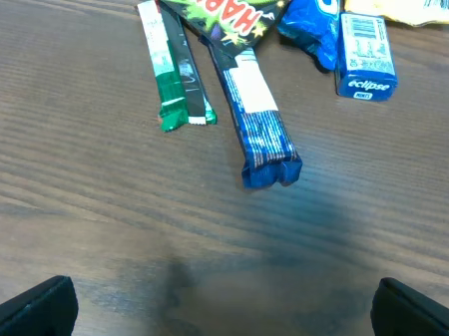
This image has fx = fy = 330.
**Question:** With depth held fixed, what translation aligns the gripper with the yellow foil snack packet at (440,14)?
**Answer:** 7.4 in right, 3.1 in up

**Question:** Question for the scene: gripper goes 20 in ahead in its facing direction — is the yellow foil snack packet at (440,14) still beyond it?
**Answer:** Nope

